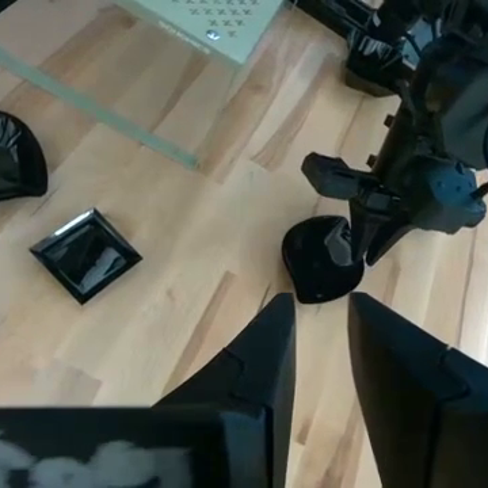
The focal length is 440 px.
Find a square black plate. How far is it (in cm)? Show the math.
Pixel: (84, 252)
Opposite edges: (55, 277), (115, 231)
Size in pixels = sqrt((115 - 55)^2 + (277 - 231)^2) = 76 px
Actual size ≈ 6.0 cm
Distance from the camera = focal length * actual size / size in pixels = 440 * 6.0 / 76 = 34.7 cm
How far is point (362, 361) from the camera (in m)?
0.092
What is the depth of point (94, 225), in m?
0.373
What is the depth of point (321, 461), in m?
0.382
